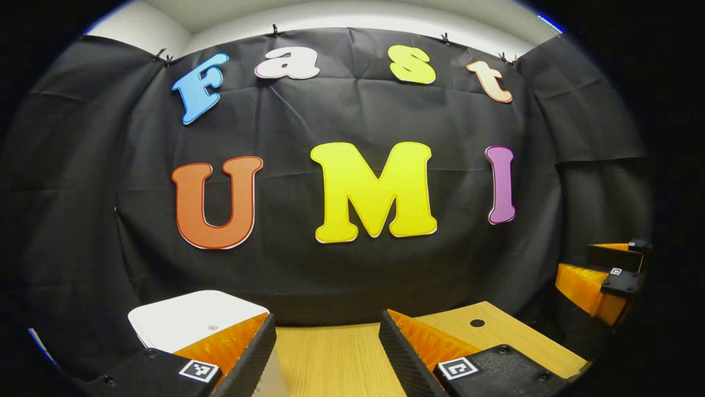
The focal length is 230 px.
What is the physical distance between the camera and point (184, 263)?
19.35 inches

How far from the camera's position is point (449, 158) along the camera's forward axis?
63.0 cm

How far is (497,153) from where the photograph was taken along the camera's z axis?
24.60 inches

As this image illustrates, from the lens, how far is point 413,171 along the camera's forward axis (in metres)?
0.598

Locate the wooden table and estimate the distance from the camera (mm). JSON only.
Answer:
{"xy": [333, 372], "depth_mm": 360}

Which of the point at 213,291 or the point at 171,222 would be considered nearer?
the point at 213,291

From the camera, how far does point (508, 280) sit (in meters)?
0.623

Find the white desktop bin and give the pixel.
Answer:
(194,319)

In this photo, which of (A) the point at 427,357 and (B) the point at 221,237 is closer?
(A) the point at 427,357

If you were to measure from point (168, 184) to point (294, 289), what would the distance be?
0.535 m

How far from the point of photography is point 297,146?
578 millimetres

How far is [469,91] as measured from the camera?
2.245 feet

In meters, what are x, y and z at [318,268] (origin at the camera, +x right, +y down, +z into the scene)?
(-0.085, 0.201, 0.538)

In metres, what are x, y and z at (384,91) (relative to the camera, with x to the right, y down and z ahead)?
(0.113, -0.401, 0.651)

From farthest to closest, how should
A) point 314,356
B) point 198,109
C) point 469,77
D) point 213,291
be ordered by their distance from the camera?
point 469,77 > point 198,109 > point 314,356 > point 213,291

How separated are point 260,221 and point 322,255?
189 millimetres

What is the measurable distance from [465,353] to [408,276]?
0.532m

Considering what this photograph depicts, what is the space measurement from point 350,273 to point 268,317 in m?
0.447

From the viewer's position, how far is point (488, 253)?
614 mm
